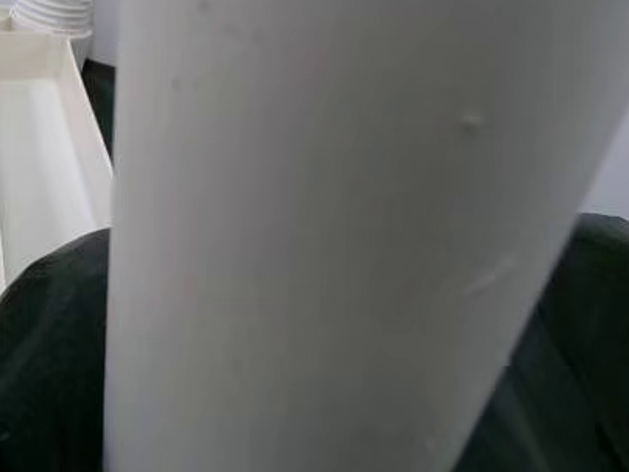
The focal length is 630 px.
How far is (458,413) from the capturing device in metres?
0.063

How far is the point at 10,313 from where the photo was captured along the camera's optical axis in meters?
0.066

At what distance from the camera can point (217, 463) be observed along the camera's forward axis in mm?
61

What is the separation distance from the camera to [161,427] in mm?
62

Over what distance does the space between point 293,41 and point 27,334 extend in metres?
0.041

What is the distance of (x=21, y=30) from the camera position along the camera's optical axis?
1.366ft

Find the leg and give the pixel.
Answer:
[341,207]

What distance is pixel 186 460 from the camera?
0.203 feet

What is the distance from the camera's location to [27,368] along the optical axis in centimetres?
6.1

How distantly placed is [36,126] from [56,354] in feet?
1.195

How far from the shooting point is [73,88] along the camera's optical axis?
15.40 inches

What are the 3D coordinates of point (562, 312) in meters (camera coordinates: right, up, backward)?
(0.032, -0.010, -0.082)

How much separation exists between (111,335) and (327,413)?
2.4cm

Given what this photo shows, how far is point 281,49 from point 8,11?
1.452 feet

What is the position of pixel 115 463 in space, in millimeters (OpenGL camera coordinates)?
(-21, -24, -68)
